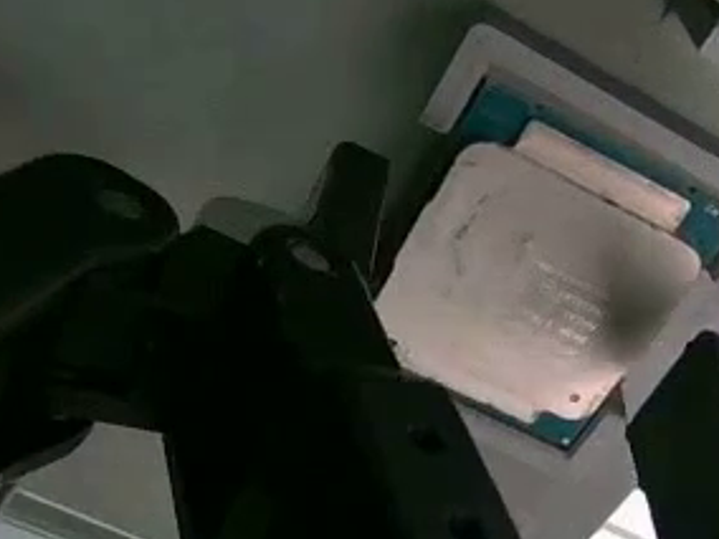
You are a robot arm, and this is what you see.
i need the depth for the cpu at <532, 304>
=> Approximately 16.0 centimetres.
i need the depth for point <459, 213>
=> Approximately 15.4 centimetres.
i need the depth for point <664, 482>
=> Approximately 13.6 centimetres.
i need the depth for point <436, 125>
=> Approximately 15.0 centimetres.
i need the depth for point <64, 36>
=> Approximately 16.5 centimetres.
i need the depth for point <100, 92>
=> Approximately 16.9 centimetres.
